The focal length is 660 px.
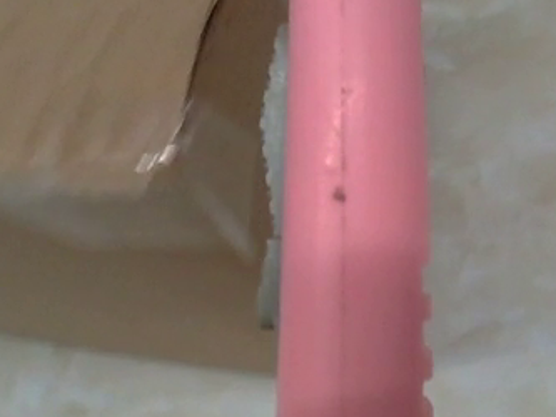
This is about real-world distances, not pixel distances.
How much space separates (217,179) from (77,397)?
192 mm

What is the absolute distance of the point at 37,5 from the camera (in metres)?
0.10

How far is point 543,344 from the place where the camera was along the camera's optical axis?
0.707 ft

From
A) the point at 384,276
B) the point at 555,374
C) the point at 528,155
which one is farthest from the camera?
the point at 528,155

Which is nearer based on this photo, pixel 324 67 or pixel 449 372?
pixel 324 67

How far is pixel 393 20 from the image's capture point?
0.187ft

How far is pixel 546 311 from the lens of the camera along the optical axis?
22.0cm

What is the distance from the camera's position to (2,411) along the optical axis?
261 mm

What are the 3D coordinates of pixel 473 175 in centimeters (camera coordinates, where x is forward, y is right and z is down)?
(24.9, 7.6, -1.3)

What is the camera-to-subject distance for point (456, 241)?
24.0 centimetres

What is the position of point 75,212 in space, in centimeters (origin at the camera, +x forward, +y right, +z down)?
(9.7, -2.9, 0.1)

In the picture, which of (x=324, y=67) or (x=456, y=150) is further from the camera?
(x=456, y=150)

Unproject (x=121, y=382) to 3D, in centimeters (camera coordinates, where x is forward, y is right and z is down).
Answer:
(25.3, -5.9, 6.6)

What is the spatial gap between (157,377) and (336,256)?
0.21m

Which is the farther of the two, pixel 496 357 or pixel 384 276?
pixel 496 357

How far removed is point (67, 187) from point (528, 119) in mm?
210

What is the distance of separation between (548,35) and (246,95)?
0.701ft

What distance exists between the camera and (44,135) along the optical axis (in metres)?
0.09

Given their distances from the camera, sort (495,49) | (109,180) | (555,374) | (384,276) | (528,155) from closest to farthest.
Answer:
1. (384,276)
2. (109,180)
3. (555,374)
4. (528,155)
5. (495,49)

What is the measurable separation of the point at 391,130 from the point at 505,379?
0.18m

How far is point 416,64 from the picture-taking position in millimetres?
58

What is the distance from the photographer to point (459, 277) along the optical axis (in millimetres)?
233

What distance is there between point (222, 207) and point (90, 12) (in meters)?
0.03
